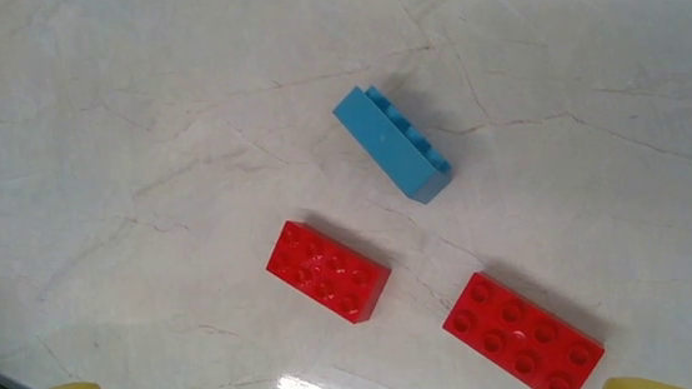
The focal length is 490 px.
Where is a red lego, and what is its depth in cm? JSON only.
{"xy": [552, 357], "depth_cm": 21.3}
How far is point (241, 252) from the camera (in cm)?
31.3
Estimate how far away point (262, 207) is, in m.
0.309
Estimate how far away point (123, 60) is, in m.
0.377
